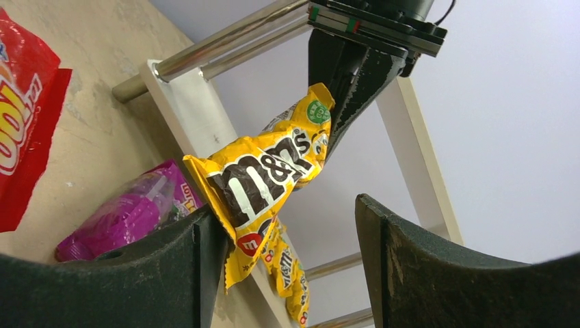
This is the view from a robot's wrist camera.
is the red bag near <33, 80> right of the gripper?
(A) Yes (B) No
B
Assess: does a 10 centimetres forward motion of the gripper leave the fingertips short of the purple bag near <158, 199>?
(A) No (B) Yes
A
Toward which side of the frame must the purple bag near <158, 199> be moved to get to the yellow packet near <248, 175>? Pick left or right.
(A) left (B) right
B
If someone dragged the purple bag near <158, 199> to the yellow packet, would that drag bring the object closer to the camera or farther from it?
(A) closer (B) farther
A
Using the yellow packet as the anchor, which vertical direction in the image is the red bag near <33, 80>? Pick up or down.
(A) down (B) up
B
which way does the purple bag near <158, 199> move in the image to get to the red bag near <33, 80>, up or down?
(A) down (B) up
B
